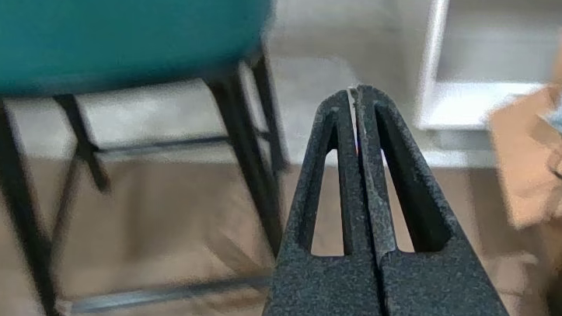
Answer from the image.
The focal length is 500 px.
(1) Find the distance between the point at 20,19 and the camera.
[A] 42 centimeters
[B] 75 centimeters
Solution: A
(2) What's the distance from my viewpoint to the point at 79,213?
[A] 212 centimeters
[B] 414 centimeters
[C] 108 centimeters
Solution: C
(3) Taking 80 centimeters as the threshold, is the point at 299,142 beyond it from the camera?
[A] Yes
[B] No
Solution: A
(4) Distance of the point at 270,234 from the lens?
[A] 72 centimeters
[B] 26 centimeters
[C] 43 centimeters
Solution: A
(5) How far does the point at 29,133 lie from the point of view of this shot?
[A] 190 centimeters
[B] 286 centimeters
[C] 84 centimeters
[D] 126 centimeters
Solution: D
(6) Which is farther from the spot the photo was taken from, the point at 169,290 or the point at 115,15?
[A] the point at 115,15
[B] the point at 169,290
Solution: B
